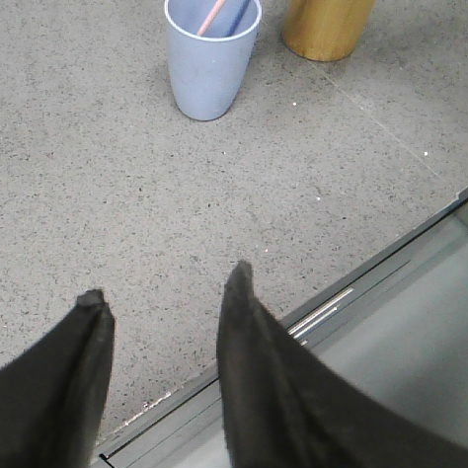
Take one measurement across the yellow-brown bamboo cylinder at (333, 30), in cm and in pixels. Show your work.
Real span ≈ 7.9 cm
Edges: (282, 30), (362, 30)
Span in pixels = 362 − 282 = 80 px
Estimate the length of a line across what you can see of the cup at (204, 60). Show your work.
Real span ≈ 6.8 cm
Edges: (168, 60), (248, 60)
Span in pixels = 248 − 168 = 80 px
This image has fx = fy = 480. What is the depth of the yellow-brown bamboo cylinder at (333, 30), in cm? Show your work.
Distance = focal length × real span ÷ span in pixels = 480 × 7.9 ÷ 80 = 47.4 cm
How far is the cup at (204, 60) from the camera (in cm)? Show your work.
Distance = focal length × real span ÷ span in pixels = 480 × 6.8 ÷ 80 = 40.8 cm
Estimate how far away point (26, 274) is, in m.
0.38
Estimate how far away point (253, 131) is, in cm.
46.3
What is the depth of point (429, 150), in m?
0.45
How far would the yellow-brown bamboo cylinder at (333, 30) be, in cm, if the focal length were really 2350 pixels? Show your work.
Distance = focal length × real span ÷ span in pixels = 2350 × 7.9 ÷ 80 = 232.1 cm
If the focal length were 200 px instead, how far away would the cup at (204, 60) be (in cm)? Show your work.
Distance = focal length × real span ÷ span in pixels = 200 × 6.8 ÷ 80 = 17.0 cm
